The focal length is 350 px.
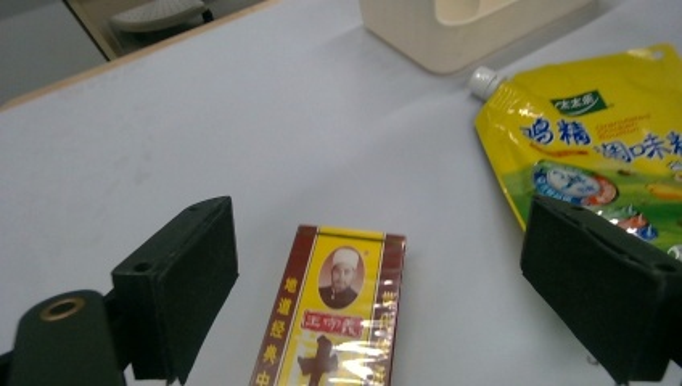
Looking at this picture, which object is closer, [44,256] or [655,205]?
[655,205]

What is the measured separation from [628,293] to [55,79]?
151.1 cm

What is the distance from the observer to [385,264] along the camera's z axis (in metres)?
0.17

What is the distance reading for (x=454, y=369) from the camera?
0.16 metres

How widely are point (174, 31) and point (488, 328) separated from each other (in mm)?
1916

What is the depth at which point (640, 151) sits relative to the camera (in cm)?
21.3

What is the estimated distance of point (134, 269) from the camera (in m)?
0.06

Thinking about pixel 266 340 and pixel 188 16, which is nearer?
pixel 266 340

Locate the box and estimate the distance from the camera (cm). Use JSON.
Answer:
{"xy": [338, 309], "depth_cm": 16.1}

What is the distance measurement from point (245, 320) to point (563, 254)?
0.16m

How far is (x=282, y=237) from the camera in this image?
21.6 centimetres

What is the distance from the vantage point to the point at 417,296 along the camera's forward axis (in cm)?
18.4

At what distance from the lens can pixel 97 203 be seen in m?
0.25

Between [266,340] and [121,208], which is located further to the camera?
[121,208]

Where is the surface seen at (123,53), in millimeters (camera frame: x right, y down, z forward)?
(-914, -583, 1447)

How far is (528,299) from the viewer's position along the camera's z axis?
0.580ft

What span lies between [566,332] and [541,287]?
0.11 metres

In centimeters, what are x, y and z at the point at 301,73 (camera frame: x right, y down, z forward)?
(-3.7, -11.0, 31.9)
